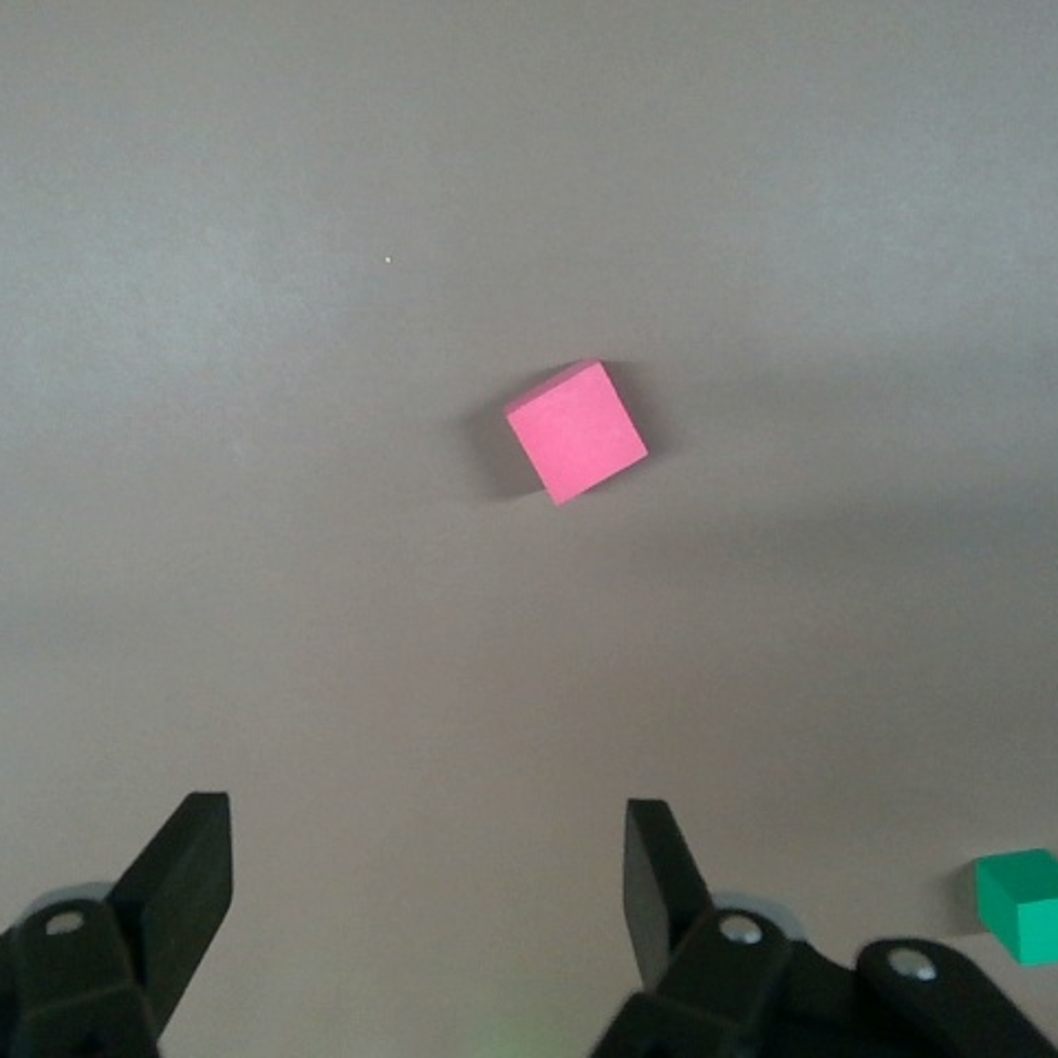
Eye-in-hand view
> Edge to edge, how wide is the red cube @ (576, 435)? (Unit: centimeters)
6.3
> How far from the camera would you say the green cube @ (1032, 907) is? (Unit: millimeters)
554
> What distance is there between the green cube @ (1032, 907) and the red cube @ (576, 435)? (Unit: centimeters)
43.7
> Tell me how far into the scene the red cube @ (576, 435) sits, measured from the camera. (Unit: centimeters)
47.2
